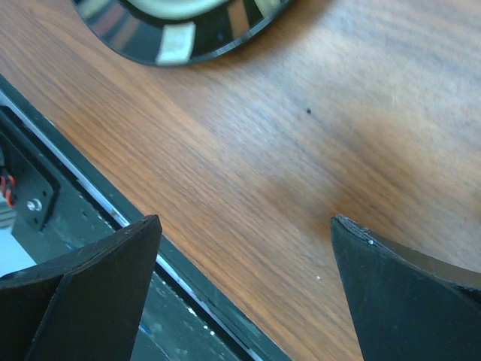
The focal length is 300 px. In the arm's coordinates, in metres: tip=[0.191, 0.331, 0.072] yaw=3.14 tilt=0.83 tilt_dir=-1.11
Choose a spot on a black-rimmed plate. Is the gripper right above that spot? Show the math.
Black-rimmed plate: pixel (198, 31)
Where the gripper would land: (283, 198)
Offset right in the image ≈ -0.050 m
Offset up in the image ≈ 0.108 m
Image right, in the arm's axes = (cos(yaw), sin(yaw)) = (cos(3.14), sin(3.14)) = (-1.000, 0.002)
Image up, in the arm's axes = (-sin(yaw), cos(yaw)) = (-0.002, -1.000)
Move = offset right · image right + offset up · image up = -0.050 · (-1.000, 0.002) + 0.108 · (-0.002, -1.000) = (0.050, -0.108) m
Goal = tip + move = (0.191, 0.331) + (0.050, -0.108) = (0.241, 0.223) m
Length of the move = √(0.050² + (-0.108)²) = 0.119 m
Lined up (within 0.02 m)? 0.119 ≥ 0.02, so no
